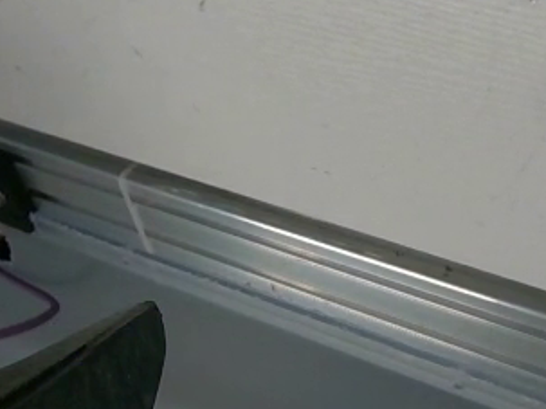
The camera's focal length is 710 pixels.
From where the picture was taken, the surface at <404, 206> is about 0.322 m away.
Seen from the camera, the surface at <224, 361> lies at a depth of 0.527 m.
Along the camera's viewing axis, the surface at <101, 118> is 0.416 m out.
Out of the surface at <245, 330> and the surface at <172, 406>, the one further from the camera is the surface at <172, 406>.
